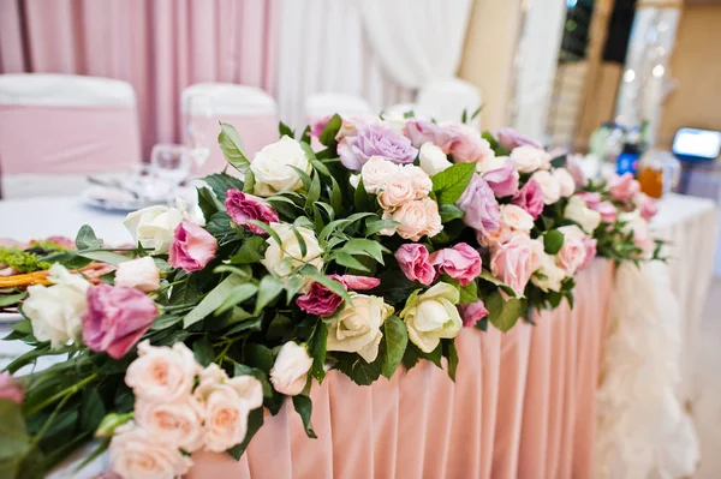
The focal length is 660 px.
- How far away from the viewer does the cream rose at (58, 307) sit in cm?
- 70.5 cm.
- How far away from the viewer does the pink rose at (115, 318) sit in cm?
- 68.1 cm.
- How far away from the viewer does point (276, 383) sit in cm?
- 77.3 cm.
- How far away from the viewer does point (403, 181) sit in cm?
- 87.0 cm.
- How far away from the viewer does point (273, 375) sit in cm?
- 77.2 cm.
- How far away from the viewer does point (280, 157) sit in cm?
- 90.2 cm.
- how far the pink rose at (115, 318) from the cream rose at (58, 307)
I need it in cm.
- Roughly 7.5 cm in a straight line.
